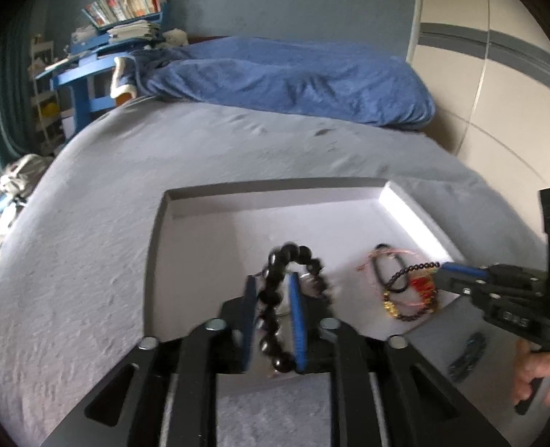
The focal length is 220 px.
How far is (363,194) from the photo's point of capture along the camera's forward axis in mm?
289

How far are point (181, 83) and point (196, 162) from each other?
23.10 inches

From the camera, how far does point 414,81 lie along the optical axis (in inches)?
27.87

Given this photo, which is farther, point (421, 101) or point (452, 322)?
point (421, 101)

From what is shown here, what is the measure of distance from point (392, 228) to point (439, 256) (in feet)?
0.237

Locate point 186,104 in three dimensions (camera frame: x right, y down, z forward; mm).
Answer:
(-317, -429, 676)

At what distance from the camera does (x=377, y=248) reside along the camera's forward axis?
225mm

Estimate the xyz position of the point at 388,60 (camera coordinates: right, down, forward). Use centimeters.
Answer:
(54.9, -78.9, 75.9)

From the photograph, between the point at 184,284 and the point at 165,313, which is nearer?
the point at 165,313

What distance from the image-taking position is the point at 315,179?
0.841 ft

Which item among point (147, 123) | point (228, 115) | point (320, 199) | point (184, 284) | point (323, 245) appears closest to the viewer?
point (184, 284)

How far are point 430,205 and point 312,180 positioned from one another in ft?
0.819

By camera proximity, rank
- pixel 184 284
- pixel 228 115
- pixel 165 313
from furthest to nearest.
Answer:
pixel 228 115
pixel 184 284
pixel 165 313

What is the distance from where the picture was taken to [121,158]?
33.2cm

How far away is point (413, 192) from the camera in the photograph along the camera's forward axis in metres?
0.363

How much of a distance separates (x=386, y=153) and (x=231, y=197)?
46.3 cm

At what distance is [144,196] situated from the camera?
0.258m

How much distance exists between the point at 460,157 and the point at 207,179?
158.0 centimetres

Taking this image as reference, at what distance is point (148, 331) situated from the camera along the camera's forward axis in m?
0.106

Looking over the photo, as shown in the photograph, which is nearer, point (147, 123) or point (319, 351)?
point (319, 351)

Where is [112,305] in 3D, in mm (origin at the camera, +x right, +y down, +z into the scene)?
(-136, 68, 142)

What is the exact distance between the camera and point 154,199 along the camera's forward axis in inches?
10.07

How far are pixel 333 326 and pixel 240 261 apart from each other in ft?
0.443
